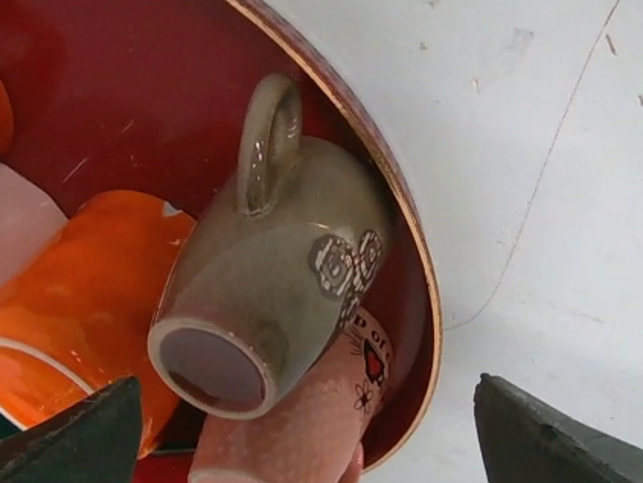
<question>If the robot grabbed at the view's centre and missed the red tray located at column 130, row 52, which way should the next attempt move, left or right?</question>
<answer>left</answer>
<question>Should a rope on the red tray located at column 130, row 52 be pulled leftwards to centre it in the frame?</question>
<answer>no</answer>
